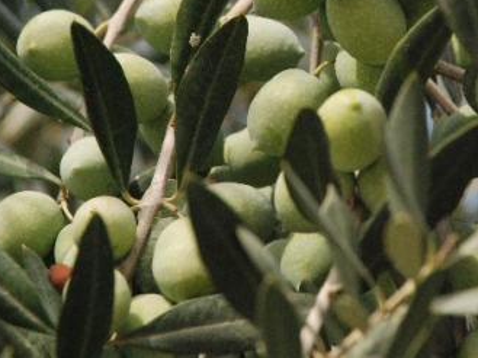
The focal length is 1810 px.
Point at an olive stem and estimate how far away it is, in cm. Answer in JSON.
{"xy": [151, 201], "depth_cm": 45.8}
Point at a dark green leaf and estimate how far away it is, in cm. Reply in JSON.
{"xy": [106, 102], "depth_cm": 45.2}
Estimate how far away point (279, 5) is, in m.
0.456
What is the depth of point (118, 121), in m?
0.456
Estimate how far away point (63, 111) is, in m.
0.486
